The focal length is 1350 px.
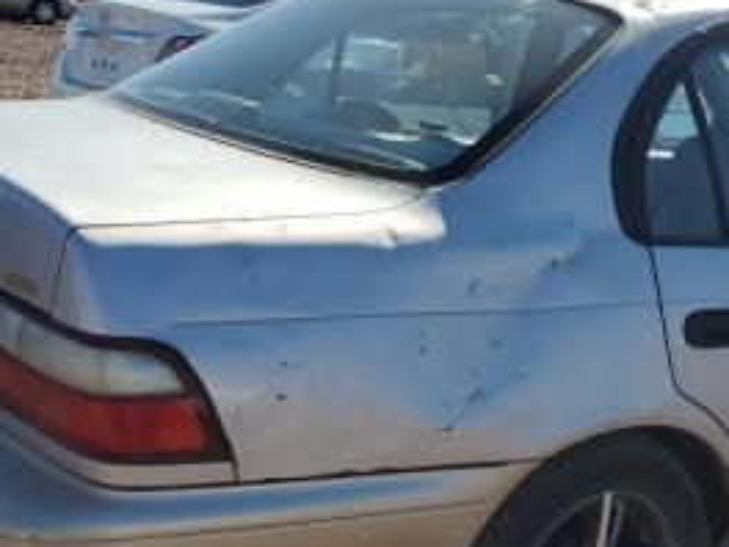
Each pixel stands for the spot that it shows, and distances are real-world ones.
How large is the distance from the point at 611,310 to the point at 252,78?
1.15 metres

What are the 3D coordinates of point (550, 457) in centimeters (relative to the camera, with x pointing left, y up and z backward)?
(-35, -34, -250)

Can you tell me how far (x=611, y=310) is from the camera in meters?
2.55

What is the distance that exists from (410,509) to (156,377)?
20.1 inches

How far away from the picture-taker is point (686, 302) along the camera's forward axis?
2.66 meters

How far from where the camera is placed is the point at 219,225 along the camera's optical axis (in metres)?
2.32

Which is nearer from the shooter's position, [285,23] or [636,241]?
[636,241]

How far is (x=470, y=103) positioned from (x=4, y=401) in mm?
1100

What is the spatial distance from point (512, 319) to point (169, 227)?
63cm

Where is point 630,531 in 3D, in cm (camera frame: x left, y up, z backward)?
(-57, -55, -282)

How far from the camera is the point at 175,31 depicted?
7.57 meters

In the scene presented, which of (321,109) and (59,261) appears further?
(321,109)

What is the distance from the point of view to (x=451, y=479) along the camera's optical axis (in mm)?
2398

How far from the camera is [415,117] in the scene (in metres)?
2.87

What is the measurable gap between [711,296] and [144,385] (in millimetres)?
1171

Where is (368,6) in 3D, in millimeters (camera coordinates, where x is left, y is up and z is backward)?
(-15, 658, -3398)

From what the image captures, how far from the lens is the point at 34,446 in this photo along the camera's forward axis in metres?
2.34

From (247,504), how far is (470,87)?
1.09 meters

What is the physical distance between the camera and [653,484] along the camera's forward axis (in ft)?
8.91

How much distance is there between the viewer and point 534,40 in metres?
2.93

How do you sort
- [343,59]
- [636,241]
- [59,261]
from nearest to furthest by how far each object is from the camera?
[59,261] < [636,241] < [343,59]

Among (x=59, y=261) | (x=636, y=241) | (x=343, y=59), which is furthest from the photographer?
(x=343, y=59)

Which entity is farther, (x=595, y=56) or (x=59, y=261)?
(x=595, y=56)
